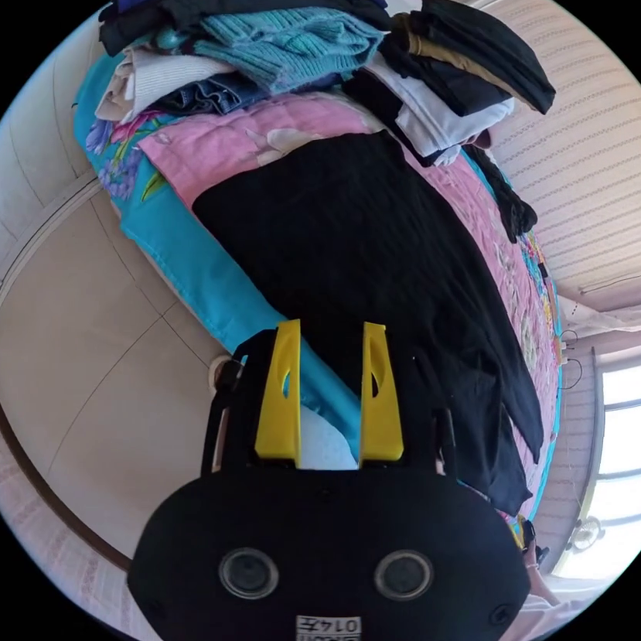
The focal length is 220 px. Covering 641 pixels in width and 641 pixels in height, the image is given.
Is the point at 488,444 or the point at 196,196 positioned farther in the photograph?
the point at 488,444

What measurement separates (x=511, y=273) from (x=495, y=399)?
20.49 inches

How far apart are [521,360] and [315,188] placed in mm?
609

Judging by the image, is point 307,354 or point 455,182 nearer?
point 307,354

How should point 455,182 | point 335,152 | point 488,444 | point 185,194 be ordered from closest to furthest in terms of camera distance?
point 185,194, point 335,152, point 488,444, point 455,182

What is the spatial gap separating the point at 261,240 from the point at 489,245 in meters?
0.57

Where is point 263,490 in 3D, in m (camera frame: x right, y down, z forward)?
(-0.016, 0.044, 0.046)

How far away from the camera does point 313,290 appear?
0.19 meters

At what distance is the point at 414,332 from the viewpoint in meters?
0.22

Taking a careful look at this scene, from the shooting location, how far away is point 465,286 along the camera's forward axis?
0.929 ft

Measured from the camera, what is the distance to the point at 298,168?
19.0 centimetres

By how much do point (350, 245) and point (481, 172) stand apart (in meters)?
1.02

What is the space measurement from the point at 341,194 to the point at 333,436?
0.879 ft

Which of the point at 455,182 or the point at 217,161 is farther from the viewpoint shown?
the point at 455,182

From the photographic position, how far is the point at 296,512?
0.04m

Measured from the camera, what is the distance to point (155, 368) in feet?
2.01

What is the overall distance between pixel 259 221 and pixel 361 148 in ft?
0.61

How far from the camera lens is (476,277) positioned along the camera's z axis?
307 millimetres

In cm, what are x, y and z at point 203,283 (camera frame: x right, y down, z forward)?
(-12.4, -3.9, 21.1)

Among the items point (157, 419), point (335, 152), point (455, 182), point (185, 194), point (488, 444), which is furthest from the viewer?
point (157, 419)

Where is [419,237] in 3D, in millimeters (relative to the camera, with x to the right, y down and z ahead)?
(127, -108, 252)

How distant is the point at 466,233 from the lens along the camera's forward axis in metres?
0.31

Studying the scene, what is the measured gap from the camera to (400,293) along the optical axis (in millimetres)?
219
